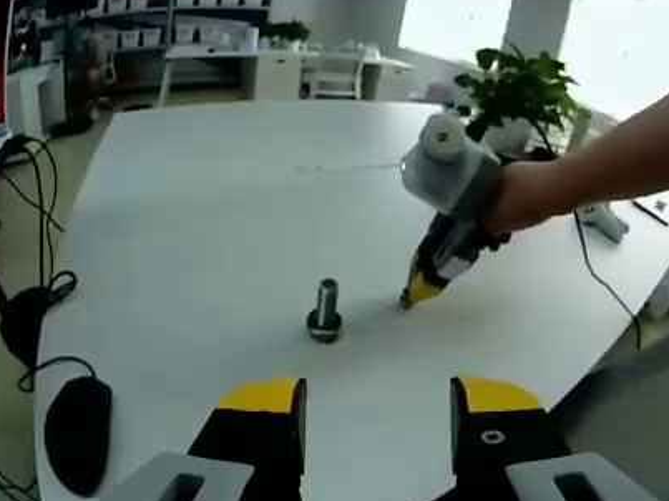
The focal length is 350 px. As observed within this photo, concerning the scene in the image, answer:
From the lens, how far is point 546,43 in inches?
89.04

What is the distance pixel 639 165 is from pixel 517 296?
27.7 centimetres

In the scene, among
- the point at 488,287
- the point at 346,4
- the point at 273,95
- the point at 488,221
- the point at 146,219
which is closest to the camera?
the point at 488,221

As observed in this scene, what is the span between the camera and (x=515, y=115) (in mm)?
901

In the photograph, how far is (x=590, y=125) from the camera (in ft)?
3.392

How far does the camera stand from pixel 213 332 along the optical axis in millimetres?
351

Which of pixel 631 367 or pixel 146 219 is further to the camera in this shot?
pixel 146 219

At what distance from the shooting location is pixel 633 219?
718 millimetres

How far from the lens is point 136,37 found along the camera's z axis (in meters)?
3.627

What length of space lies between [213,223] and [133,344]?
238 mm

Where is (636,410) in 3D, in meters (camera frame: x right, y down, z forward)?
(0.321, 0.188, 0.247)

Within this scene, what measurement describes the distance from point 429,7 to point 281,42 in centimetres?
207.9

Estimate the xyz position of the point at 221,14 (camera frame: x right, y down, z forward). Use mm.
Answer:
(-1707, -3291, 3991)

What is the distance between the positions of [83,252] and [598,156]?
24.19 inches

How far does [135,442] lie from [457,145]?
368mm

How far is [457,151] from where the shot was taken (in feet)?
0.822

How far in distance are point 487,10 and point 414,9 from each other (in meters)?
1.277

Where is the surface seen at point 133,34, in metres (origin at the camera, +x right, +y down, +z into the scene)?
(-2.872, -2.860, 3.570)

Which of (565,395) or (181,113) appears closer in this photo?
(565,395)

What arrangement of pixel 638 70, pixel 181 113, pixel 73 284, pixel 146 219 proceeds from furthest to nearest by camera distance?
pixel 638 70 > pixel 181 113 > pixel 146 219 > pixel 73 284

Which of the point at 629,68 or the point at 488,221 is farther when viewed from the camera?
the point at 629,68

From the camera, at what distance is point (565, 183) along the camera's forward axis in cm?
24.2

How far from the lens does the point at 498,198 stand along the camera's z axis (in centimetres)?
28.0
